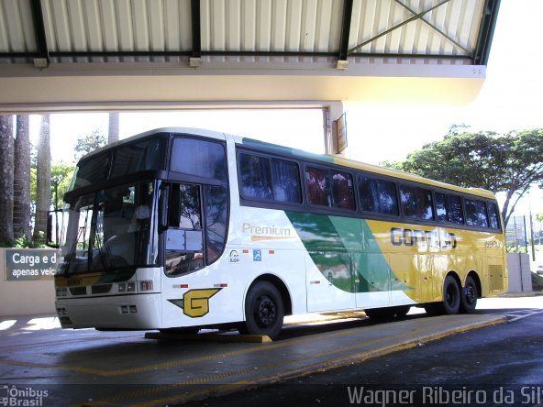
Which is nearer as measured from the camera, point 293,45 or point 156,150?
point 156,150

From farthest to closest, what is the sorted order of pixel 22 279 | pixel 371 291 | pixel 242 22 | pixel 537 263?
pixel 537 263 → pixel 22 279 → pixel 242 22 → pixel 371 291

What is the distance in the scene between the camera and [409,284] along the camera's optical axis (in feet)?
41.4

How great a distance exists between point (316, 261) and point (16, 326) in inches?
349

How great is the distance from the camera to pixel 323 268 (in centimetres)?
1021

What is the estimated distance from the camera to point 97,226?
26.9 feet

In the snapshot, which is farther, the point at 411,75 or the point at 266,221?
the point at 411,75

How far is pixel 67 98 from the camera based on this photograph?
53.3ft

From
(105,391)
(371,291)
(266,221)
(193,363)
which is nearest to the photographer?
(105,391)

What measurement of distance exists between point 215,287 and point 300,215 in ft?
8.24

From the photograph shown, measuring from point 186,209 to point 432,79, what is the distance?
10618 millimetres

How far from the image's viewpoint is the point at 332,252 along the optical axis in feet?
34.5

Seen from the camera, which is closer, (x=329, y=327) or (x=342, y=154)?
(x=329, y=327)

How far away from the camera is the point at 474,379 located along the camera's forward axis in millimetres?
5890

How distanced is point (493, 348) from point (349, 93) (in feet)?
34.9

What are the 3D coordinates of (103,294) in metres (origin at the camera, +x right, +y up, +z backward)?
(-2.49, -1.35, -7.71)

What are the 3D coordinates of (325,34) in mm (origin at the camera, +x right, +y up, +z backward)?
(1561, 4920, -15114)

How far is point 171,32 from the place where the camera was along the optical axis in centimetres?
1440

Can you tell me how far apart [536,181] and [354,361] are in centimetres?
2737

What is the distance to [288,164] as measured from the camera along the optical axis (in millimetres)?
9951

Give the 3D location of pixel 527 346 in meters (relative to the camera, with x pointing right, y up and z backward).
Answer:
(4.02, -2.25, -8.12)

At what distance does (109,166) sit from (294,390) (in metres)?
4.96

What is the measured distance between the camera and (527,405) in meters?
4.86
